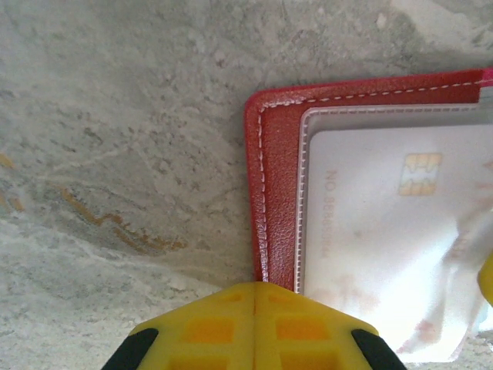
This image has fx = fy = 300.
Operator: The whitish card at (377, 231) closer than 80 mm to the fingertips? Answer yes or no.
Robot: Yes
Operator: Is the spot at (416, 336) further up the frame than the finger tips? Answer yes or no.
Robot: No
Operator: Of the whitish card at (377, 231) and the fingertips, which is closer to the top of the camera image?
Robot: The whitish card at (377, 231)
